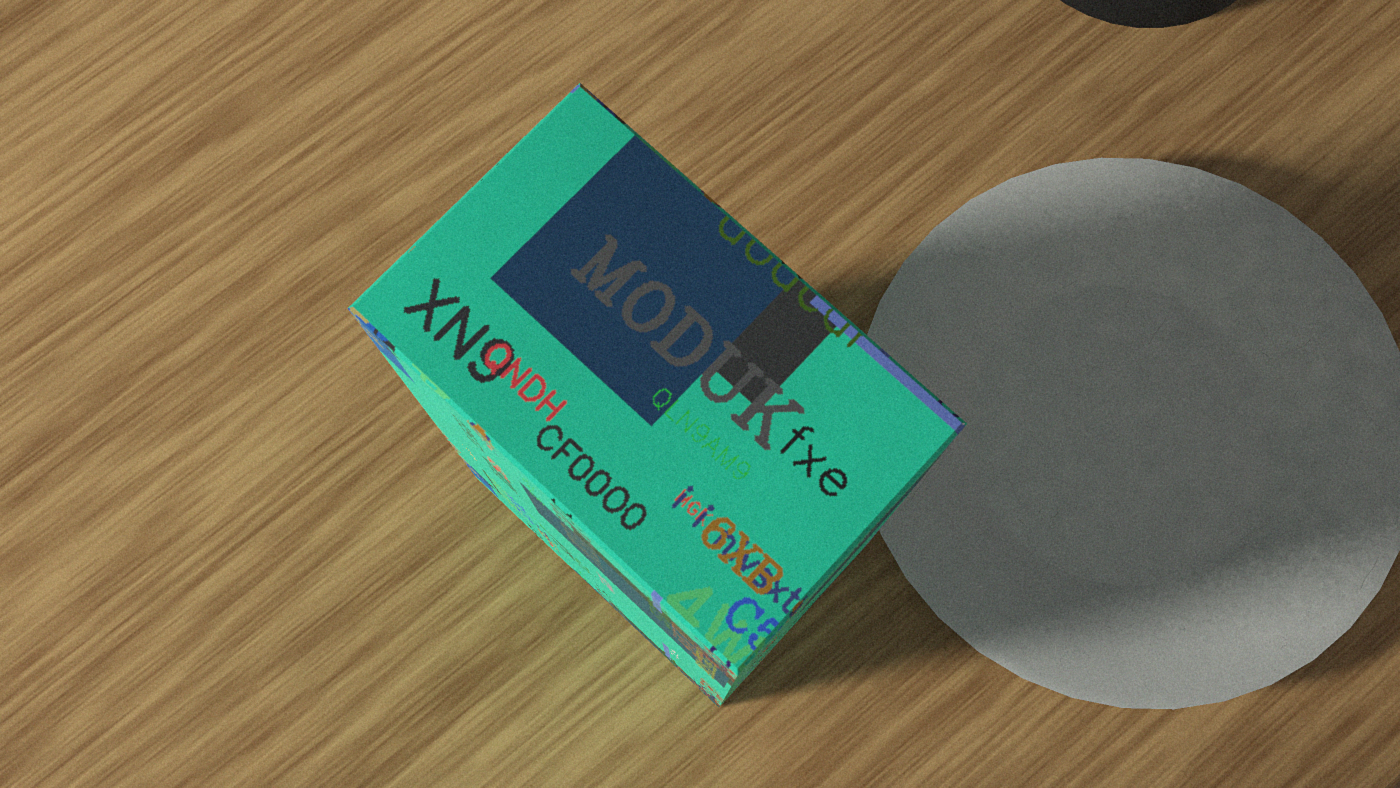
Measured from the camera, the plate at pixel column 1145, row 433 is 0.432 m away.
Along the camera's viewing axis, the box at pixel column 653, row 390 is 0.265 m out.
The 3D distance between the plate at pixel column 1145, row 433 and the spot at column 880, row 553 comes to 0.082 m.
